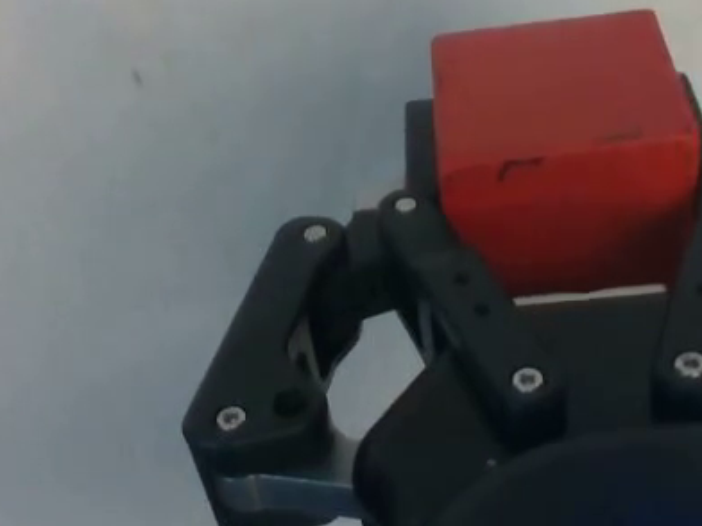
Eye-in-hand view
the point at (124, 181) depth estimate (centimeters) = 38.5
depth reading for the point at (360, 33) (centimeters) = 34.9
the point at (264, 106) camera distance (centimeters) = 36.6
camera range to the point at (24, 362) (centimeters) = 43.7
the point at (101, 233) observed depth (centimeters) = 39.9
